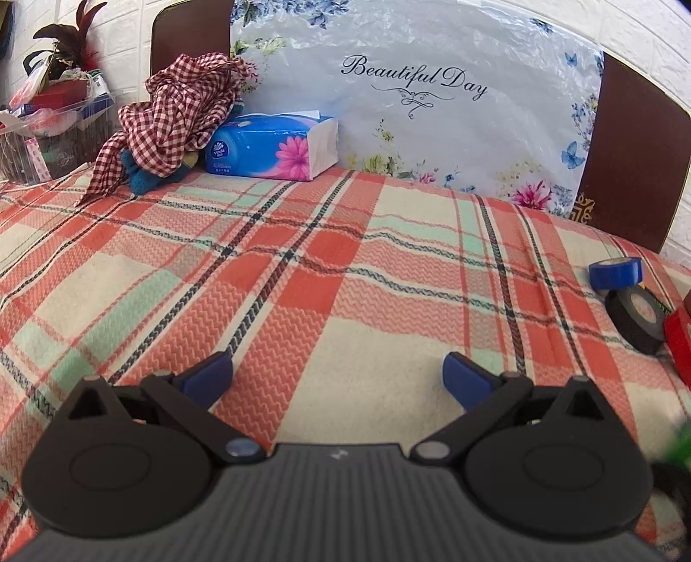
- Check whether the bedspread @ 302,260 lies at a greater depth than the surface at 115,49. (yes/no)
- No
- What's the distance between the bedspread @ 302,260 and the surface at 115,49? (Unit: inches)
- 22.0 inches
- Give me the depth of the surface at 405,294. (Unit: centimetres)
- 18.9 centimetres
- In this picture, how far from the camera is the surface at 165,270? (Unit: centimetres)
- 18.7 centimetres
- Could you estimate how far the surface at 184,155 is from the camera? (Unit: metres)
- 0.294 metres
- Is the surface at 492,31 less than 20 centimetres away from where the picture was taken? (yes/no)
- No
